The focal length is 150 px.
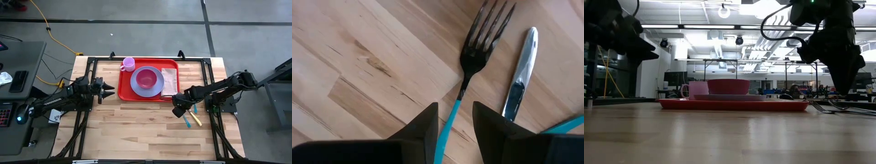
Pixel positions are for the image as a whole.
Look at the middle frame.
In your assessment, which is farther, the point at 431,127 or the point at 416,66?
the point at 416,66

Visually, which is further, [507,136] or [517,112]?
[517,112]

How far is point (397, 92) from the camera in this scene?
6.51 inches

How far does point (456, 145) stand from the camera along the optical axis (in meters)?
0.178

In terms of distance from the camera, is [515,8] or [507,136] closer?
[507,136]

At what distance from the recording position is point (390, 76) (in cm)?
16.0

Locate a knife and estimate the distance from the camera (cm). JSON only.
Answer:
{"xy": [519, 78], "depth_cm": 13.8}

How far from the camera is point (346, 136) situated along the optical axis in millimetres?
202

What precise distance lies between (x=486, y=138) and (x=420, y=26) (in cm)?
11.0

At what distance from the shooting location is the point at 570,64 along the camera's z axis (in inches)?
5.05

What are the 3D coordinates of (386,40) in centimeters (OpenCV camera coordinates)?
(-5.3, -4.2, 14.7)

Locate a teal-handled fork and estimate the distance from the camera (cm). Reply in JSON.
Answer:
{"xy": [477, 54], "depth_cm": 13.6}

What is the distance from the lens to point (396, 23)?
0.139 meters

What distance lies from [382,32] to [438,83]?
0.075 m

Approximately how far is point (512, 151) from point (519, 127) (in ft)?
0.050

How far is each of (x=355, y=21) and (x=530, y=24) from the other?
0.529ft

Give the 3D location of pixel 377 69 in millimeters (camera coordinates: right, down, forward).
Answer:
(-68, -15, 159)

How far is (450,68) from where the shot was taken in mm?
146

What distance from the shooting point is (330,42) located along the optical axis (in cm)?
15.7
